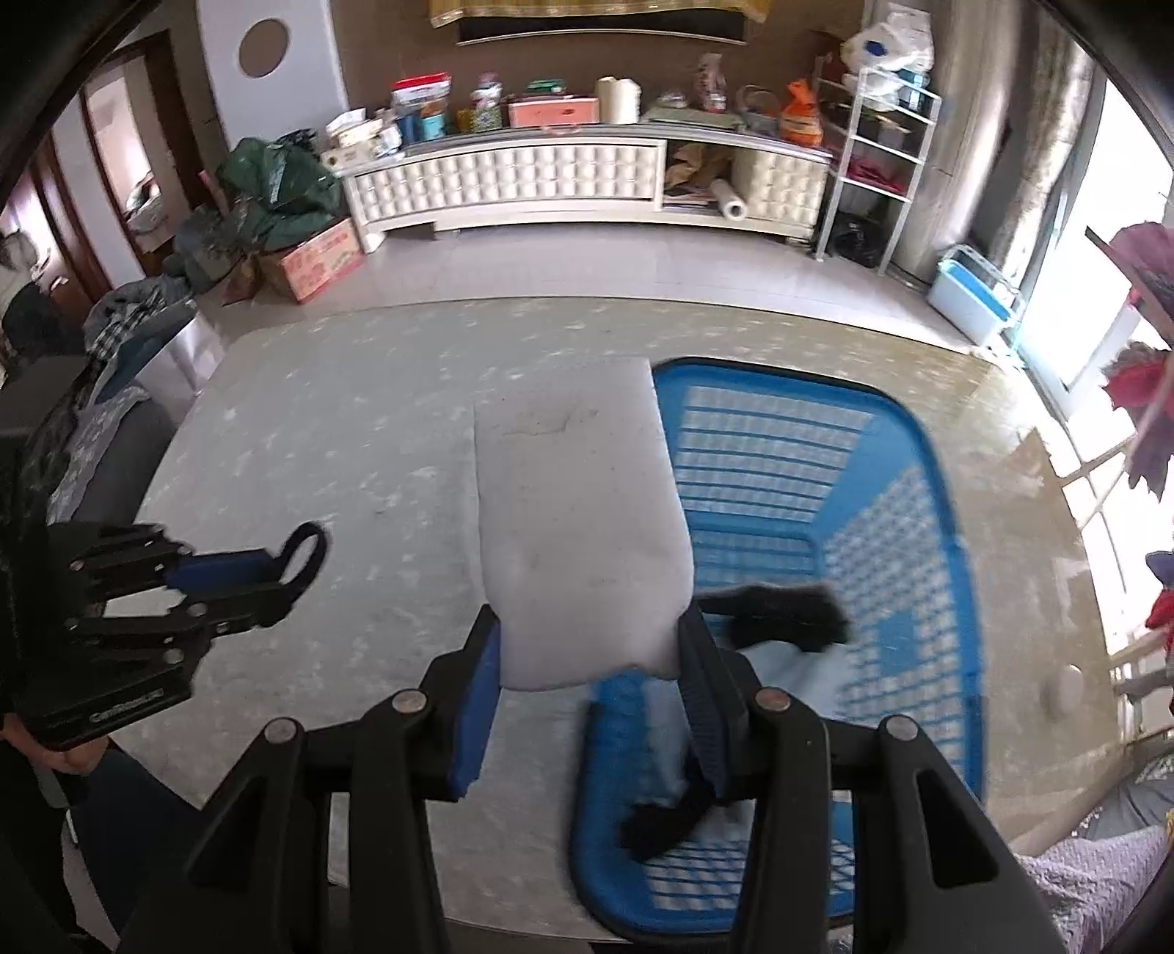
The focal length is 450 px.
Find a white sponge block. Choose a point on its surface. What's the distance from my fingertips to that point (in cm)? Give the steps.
Where the fingertips would meet: pixel (594, 623), depth ~ 12.9 cm
White sponge block: pixel (580, 514), depth ~ 11.7 cm
Ahead = object depth - fingertip depth = 11.7 - 12.9 = -1.2 cm
Right of the fingertips ~ -0.4 cm
Down from the fingertips ~ -3.3 cm
Straight-line distance = sqrt(ahead**2 + right**2 + down**2) = sqrt((-1.2)**2 + (-0.4)**2 + (-3.3)**2) = 3.5 cm
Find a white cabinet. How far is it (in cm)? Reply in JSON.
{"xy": [544, 184], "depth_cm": 122.2}
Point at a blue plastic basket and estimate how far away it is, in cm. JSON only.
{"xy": [918, 470], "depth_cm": 19.6}
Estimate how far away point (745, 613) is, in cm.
20.1
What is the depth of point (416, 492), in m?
0.334
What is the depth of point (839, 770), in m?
0.062
